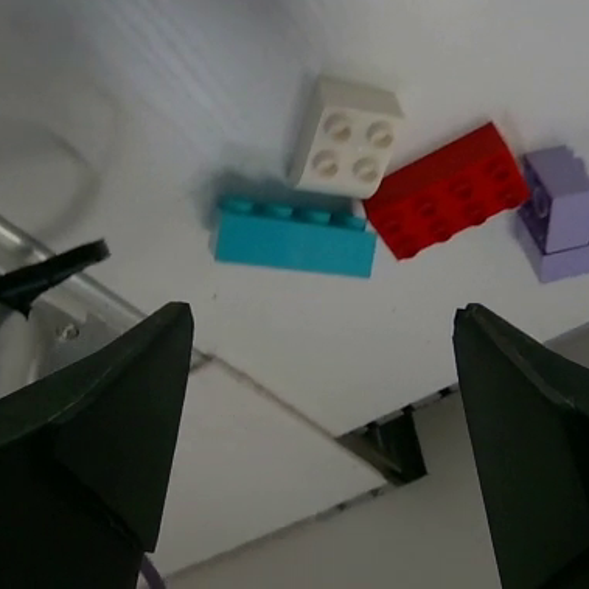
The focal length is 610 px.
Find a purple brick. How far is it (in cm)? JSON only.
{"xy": [558, 215], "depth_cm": 24.8}
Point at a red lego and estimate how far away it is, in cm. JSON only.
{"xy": [468, 181], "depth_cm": 24.3}
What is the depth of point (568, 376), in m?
0.095
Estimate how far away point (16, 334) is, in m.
0.244
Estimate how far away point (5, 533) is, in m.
0.063
